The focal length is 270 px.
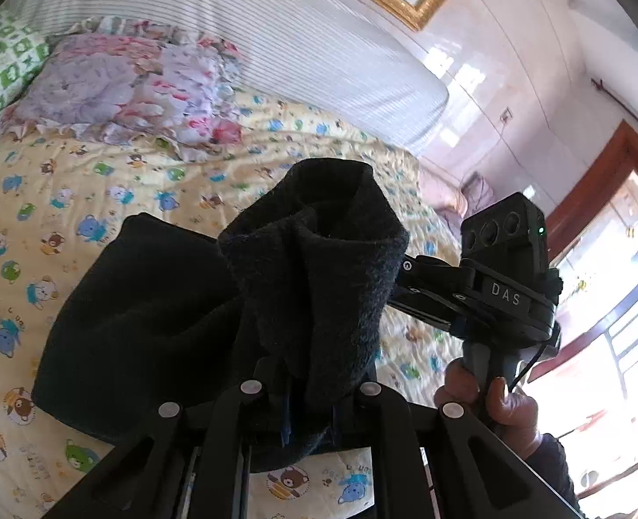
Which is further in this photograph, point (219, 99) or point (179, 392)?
point (219, 99)

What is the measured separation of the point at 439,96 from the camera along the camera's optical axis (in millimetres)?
735

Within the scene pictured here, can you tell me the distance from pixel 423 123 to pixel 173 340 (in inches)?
36.06

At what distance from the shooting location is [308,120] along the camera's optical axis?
572 mm

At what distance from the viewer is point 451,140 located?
114.0 centimetres

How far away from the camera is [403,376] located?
0.260 meters

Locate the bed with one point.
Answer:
[75, 199]

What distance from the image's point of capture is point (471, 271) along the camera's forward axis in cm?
11.4

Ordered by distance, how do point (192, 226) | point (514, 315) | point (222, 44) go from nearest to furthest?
point (514, 315)
point (192, 226)
point (222, 44)

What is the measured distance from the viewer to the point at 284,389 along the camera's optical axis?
79 millimetres

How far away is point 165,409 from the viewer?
0.206 feet

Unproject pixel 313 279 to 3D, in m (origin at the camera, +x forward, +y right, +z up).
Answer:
(0.070, -0.001, -0.005)

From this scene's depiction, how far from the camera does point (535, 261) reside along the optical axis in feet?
0.443

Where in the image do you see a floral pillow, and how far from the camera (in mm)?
(110, 89), 253 mm

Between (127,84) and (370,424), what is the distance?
48.0 cm

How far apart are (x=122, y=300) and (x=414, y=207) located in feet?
1.984

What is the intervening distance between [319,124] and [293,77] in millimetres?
135

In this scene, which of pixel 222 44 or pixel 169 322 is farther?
pixel 222 44

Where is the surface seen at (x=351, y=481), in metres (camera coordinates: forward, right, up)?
(0.166, 0.028, -0.183)
